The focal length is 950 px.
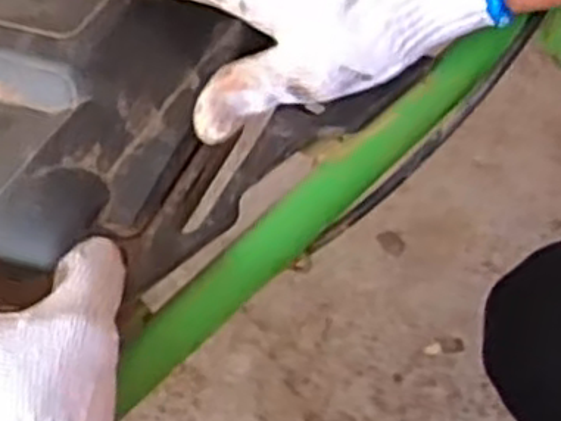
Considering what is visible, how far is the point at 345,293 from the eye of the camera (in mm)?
977

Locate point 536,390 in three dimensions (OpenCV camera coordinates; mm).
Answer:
(139, 98, 528)

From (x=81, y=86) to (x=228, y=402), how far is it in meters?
0.528

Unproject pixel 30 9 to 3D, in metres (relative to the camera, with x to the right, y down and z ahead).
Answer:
(-0.121, -0.097, 0.451)

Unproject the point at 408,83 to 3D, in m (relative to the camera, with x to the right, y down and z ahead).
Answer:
(0.061, -0.061, 0.457)

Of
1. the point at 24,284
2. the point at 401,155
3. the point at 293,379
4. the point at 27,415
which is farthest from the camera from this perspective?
the point at 293,379

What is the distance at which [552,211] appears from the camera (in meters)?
1.030

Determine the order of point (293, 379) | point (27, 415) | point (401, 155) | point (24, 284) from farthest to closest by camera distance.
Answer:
point (293, 379), point (401, 155), point (24, 284), point (27, 415)

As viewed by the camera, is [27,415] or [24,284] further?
[24,284]

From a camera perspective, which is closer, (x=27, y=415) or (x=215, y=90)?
(x=27, y=415)

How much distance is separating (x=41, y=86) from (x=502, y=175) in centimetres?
72.4

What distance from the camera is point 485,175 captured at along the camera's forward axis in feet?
3.489

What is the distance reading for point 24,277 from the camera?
410mm

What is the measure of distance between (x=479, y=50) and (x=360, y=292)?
547mm

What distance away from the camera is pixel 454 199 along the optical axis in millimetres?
1041

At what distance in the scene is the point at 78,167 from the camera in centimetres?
42.2

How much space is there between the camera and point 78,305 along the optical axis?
1.202 ft

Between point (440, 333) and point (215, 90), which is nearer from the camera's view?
point (215, 90)

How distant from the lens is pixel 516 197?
3.417 ft

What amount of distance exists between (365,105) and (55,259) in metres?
0.160

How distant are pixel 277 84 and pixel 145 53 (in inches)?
2.62

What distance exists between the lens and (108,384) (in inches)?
14.17

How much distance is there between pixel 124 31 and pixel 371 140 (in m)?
0.127
